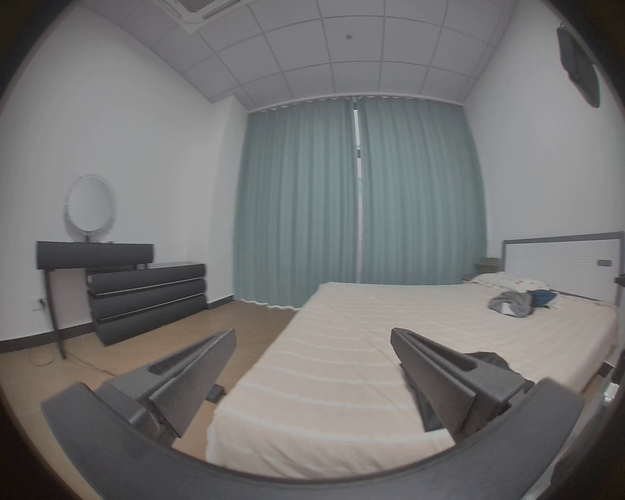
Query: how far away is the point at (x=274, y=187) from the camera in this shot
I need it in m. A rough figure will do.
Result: approximately 2.09 metres
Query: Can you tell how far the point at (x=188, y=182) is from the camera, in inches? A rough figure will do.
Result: approximately 70 inches
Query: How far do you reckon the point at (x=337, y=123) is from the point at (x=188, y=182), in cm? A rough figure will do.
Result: approximately 208 centimetres
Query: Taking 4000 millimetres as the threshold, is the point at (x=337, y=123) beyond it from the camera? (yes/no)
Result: no
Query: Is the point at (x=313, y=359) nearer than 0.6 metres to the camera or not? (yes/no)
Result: yes
